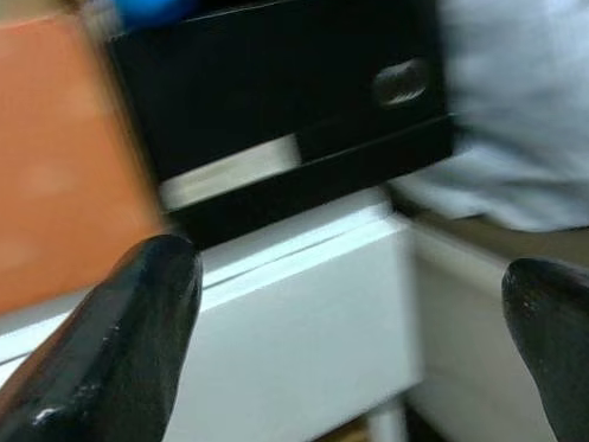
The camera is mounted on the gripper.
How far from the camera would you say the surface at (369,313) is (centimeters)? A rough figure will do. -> 34
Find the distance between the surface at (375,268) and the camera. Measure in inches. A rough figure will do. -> 13
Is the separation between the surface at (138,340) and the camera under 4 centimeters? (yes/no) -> No
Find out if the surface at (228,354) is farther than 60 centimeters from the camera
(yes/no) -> No
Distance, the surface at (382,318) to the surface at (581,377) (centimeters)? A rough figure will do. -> 28
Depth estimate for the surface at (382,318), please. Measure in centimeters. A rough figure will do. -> 34
